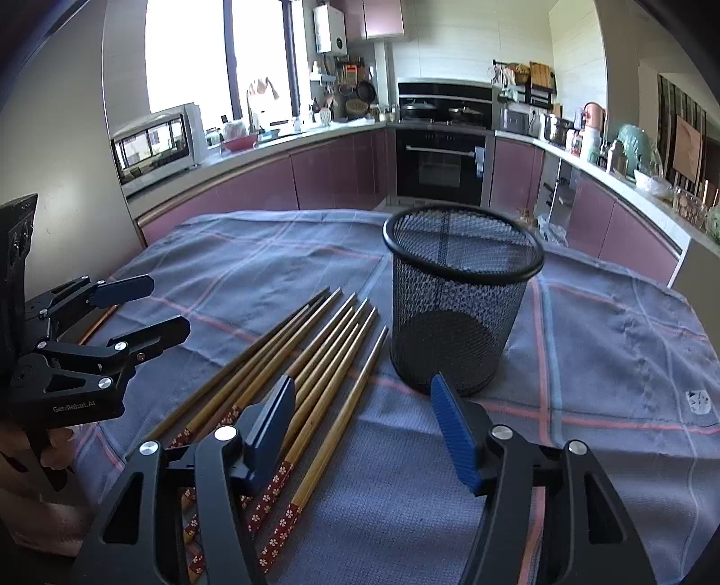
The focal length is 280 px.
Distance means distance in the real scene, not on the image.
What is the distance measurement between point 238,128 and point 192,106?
0.63 metres

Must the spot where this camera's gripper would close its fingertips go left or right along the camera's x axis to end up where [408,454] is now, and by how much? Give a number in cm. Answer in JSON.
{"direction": "right", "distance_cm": 2.5}

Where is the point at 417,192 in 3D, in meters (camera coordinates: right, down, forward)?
(0.495, -1.061, 2.281)

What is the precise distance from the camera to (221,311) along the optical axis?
25.2cm

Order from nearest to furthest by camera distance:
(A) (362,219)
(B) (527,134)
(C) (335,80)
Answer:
(A) (362,219), (B) (527,134), (C) (335,80)

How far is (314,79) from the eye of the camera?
1677mm

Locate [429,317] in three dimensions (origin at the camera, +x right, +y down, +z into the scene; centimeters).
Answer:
(3.4, 0.3, 13.6)

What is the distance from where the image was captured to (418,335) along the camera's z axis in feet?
0.49

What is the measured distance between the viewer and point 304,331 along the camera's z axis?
222 mm

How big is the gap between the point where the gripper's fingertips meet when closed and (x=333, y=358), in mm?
74

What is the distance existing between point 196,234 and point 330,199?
1190 millimetres

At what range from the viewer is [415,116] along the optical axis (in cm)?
199.1

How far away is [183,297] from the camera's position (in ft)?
0.91

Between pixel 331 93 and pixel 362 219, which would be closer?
pixel 362 219

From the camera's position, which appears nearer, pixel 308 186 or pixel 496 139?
pixel 308 186

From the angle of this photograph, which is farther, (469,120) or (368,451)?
(469,120)

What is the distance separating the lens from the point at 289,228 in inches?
14.98

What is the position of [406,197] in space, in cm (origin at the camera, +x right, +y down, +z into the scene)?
(40.1, -103.4, 234.6)

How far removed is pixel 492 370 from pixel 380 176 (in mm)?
2366

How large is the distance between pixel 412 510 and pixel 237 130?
67.27 inches

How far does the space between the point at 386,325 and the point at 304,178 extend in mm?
1182

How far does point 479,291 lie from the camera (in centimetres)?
11.4

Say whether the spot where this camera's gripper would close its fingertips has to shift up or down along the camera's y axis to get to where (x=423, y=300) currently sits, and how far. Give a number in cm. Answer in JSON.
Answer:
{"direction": "up", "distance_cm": 4.2}

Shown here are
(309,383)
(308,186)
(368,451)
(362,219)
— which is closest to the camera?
(368,451)

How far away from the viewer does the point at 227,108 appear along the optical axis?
1.26 meters

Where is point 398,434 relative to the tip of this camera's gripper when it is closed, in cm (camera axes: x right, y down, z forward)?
(2.1, 3.6, 2.3)

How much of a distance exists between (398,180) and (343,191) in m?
0.91
